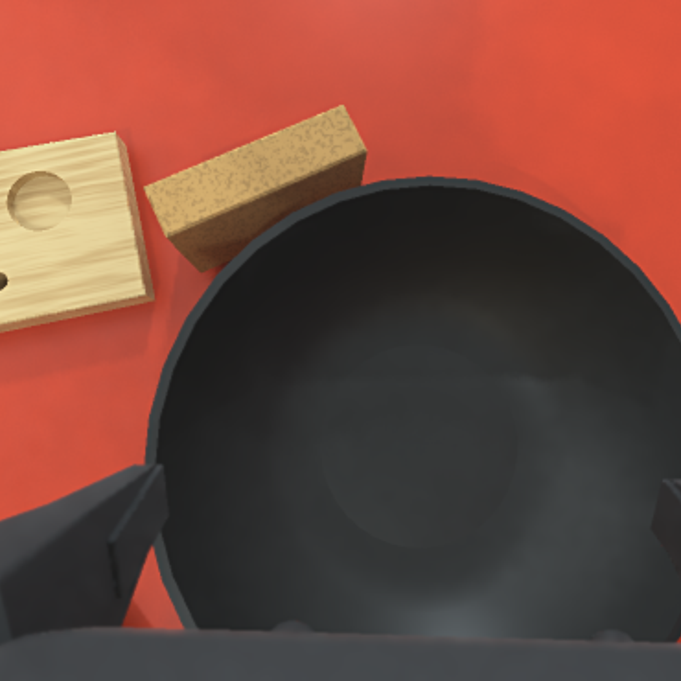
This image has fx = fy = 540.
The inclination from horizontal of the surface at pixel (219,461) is 48 degrees.
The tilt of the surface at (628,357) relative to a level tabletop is 56 degrees.
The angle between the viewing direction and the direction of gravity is 6 degrees.
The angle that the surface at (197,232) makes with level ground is 89 degrees.
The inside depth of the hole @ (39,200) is 0.4 cm.
